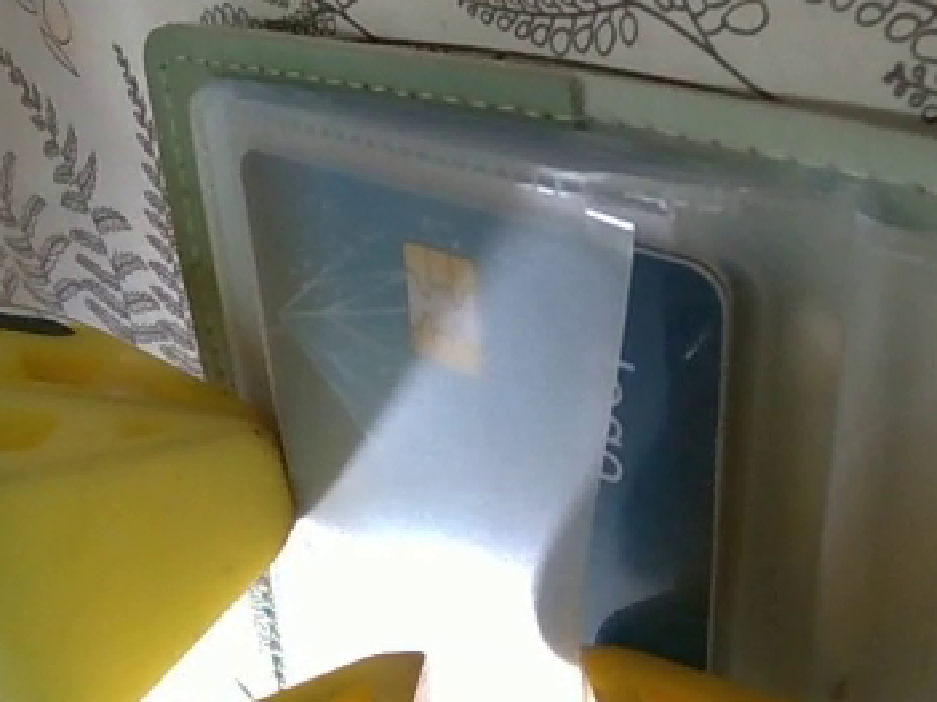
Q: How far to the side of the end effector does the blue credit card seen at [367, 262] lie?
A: left 1.3cm
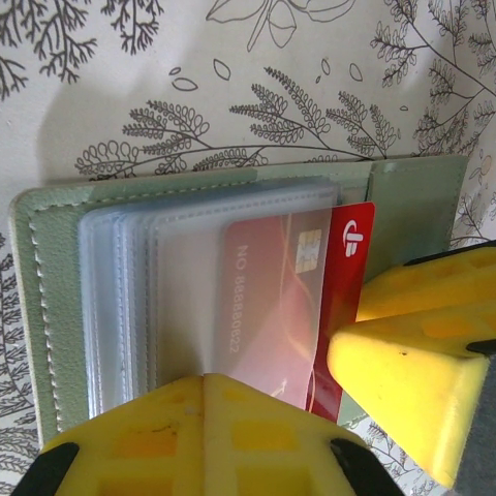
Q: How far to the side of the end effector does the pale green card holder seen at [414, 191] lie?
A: right 7.5cm
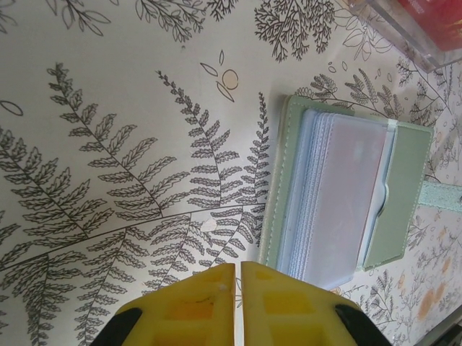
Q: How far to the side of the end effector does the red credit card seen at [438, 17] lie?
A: right 11.2cm
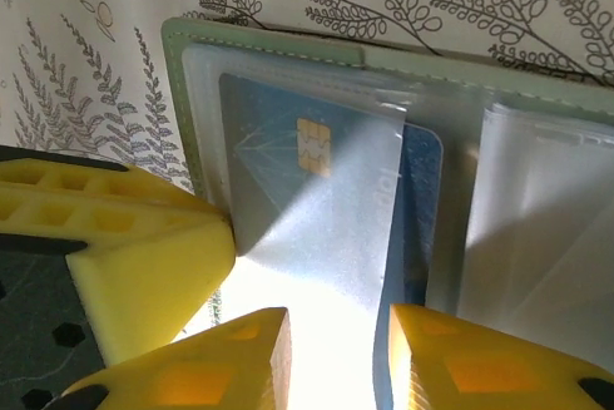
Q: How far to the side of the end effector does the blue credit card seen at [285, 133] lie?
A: left 1.2cm
